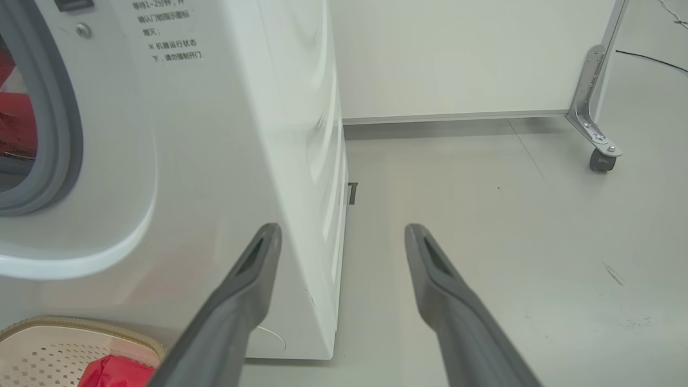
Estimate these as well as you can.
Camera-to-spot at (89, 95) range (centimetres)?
18.6
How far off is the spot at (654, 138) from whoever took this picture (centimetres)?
73.3
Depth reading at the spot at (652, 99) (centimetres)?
88.9
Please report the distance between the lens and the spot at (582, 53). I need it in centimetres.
67.6
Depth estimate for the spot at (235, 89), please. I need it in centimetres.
16.7
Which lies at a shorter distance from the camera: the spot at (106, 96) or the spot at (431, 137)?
spot at (106, 96)
